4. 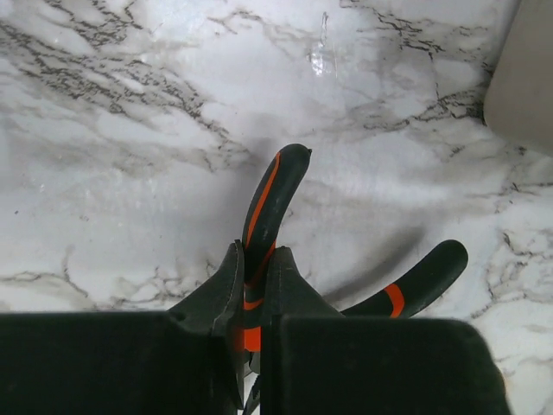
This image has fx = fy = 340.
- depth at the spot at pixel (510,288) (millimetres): 196
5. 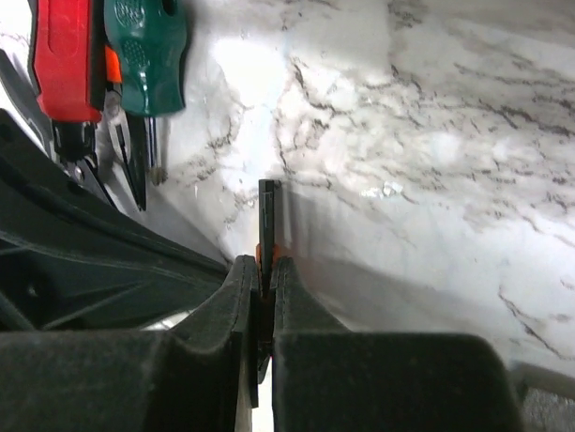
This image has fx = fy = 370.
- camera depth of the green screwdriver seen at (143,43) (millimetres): 153
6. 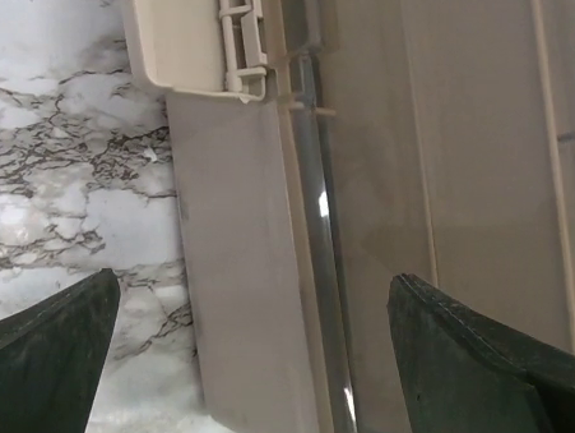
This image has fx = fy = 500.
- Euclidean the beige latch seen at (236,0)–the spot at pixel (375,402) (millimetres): 165
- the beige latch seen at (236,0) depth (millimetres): 196
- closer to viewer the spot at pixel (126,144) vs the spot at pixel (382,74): spot at pixel (382,74)
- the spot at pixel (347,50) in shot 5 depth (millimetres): 133
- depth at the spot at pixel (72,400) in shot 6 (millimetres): 113
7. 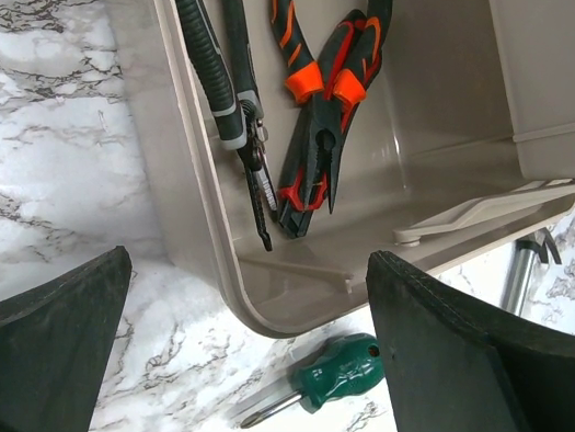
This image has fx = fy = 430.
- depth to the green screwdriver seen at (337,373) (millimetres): 250
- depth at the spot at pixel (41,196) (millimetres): 195
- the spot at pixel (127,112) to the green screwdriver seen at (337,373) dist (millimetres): 185
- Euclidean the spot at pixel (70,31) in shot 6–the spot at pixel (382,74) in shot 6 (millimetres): 166
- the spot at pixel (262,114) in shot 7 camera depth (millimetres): 240
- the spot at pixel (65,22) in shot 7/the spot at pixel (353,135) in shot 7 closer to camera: spot at pixel (65,22) in shot 7
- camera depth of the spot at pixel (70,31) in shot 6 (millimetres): 248
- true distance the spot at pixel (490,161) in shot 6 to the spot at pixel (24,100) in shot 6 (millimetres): 203
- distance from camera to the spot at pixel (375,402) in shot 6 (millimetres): 190
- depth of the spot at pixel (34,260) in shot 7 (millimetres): 192
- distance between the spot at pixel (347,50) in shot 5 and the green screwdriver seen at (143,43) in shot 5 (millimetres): 86
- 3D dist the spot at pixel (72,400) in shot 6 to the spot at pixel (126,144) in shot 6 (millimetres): 174
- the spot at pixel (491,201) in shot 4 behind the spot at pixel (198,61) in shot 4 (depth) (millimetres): 40
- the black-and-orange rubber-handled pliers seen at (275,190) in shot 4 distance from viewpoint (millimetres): 124
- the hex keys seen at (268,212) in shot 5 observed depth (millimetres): 152
